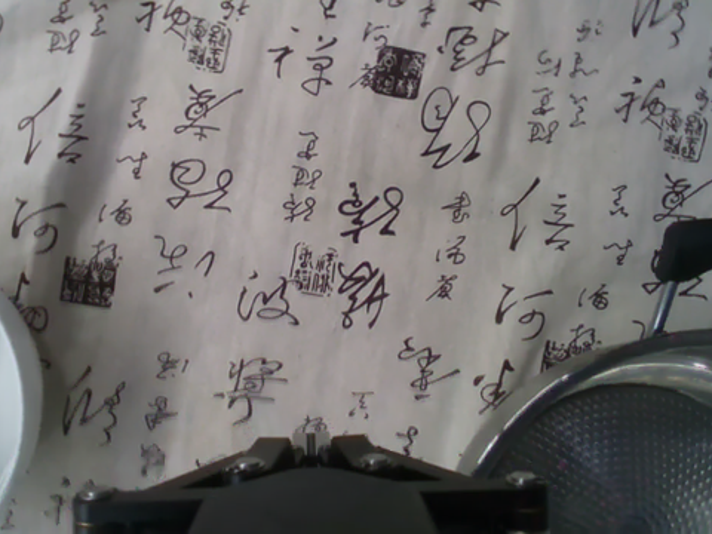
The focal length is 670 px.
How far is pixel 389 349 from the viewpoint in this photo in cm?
42.4

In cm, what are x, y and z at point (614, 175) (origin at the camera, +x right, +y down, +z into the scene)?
(16.3, -5.8, 43.3)

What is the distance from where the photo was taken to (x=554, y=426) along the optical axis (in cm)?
42.7

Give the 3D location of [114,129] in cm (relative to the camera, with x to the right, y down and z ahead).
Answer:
(-15.1, -8.6, 41.3)

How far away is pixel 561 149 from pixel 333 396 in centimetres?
21.3

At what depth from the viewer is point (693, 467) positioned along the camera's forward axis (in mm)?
433

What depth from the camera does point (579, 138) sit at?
43.3cm

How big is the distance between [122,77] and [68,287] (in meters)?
0.14

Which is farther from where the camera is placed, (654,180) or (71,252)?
(654,180)

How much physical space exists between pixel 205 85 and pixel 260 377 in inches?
7.36

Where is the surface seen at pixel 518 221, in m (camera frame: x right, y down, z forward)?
(0.102, -0.029, 0.428)

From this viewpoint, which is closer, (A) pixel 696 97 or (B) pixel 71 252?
(B) pixel 71 252

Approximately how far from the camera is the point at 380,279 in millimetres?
425

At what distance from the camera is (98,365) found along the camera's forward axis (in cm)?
41.3

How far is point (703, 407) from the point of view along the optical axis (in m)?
0.44

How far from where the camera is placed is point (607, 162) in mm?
433

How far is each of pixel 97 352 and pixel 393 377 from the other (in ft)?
0.61

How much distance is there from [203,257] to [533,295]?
0.21 meters

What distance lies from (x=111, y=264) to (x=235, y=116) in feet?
0.40

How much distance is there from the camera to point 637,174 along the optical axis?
435 millimetres
